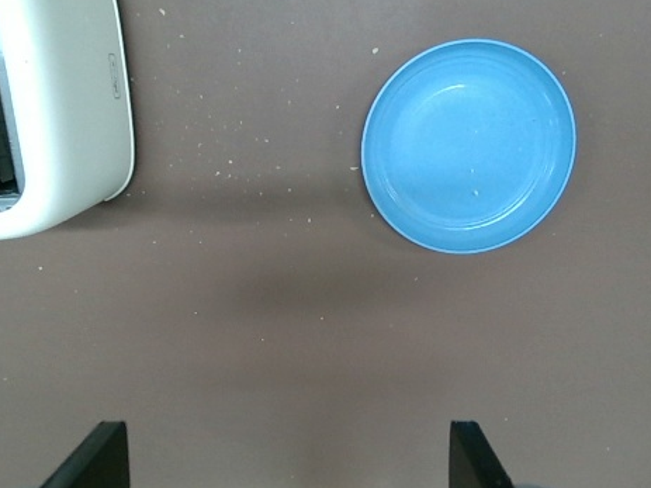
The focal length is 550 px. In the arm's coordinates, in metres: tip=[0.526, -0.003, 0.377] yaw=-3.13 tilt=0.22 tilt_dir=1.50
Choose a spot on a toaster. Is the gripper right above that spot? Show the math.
Toaster: at (55, 68)
Where the gripper would land: (321, 172)
Gap right in the image ≈ -0.176 m
Gap up in the image ≈ 0.105 m
Image right, in the arm's axes = (cos(yaw), sin(yaw)) = (cos(-3.13), sin(-3.13)) = (-1.000, -0.012)
Image up, in the arm's axes = (-sin(yaw), cos(yaw)) = (0.012, -1.000)
Move = gap right * image right + gap up * image up = -0.176 * (-1.000, -0.012) + 0.105 * (0.012, -1.000) = (0.177, -0.103) m
Goal = tip + move = (0.526, -0.003) + (0.177, -0.103) = (0.703, -0.106) m
Distance to move = sqrt(0.177^2 + (-0.103)^2) = 0.205 m
Lined up (within 0.02 m)? 0.205 >= 0.02, so no
